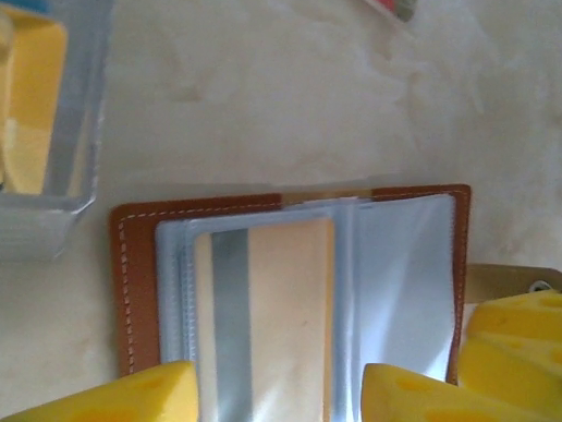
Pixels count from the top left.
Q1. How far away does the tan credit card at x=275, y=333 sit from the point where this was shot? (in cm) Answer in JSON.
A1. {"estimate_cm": 14.2}

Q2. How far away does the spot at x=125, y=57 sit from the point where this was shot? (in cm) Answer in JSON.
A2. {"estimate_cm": 12.0}

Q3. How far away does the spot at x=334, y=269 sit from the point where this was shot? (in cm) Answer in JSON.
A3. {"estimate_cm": 15.5}

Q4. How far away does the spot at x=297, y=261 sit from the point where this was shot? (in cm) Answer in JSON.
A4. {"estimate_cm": 14.5}

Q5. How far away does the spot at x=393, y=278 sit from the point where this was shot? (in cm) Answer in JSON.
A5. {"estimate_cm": 17.5}

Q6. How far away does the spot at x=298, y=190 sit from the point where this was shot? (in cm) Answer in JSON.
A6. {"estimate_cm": 15.7}

